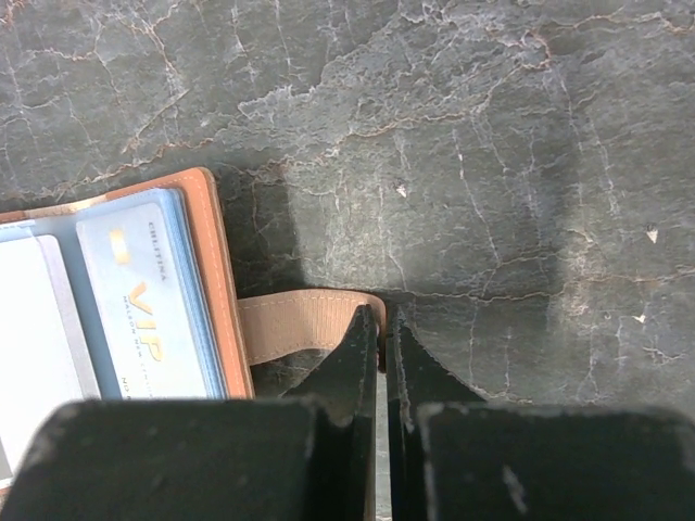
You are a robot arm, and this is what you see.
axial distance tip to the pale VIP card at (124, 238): 1.8 centimetres
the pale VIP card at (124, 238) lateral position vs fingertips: Left 8.2 centimetres
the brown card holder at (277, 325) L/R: Left
